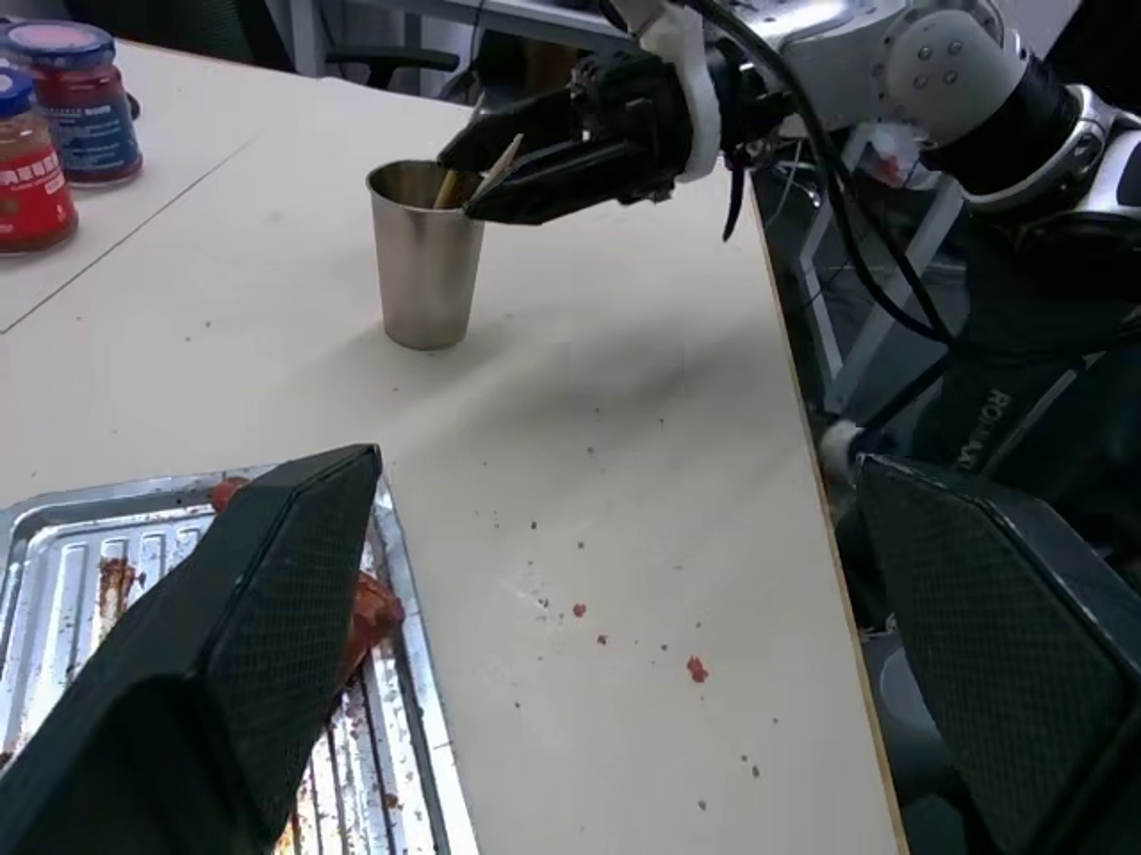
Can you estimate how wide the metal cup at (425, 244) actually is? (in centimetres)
5.3 centimeters
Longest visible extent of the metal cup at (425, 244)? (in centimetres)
9.8 centimeters
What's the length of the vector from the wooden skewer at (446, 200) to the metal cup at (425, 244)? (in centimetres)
3.0 centimeters
